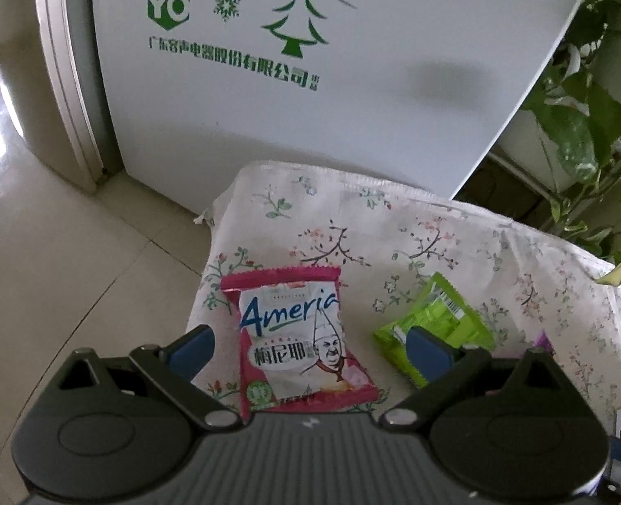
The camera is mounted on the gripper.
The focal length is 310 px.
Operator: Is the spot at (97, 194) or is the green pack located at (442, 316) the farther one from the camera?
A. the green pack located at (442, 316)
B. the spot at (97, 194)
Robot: B
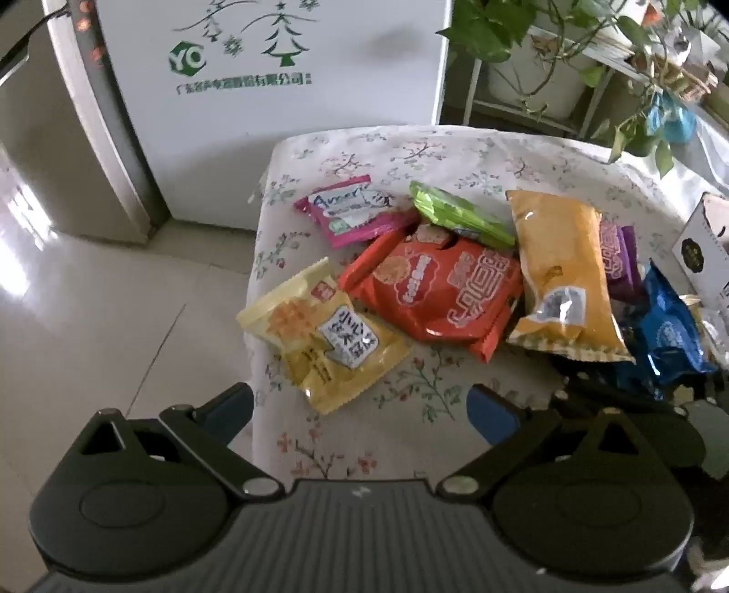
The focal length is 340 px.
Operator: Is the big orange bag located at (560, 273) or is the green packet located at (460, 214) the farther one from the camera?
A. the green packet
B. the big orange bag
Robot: A
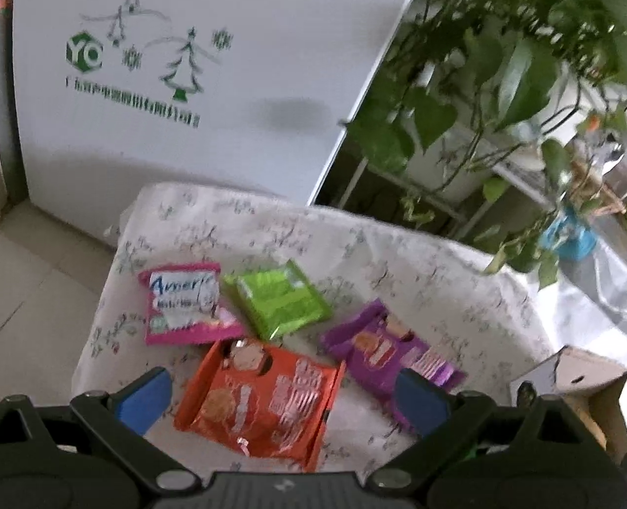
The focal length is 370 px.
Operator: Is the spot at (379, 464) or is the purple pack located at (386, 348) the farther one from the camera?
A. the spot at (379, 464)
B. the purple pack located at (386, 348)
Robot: B
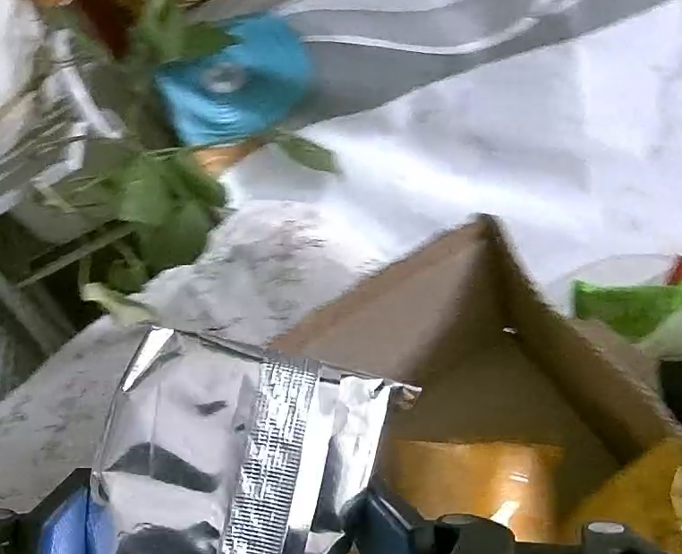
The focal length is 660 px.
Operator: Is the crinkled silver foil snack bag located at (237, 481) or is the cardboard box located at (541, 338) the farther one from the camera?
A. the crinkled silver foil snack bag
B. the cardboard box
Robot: B
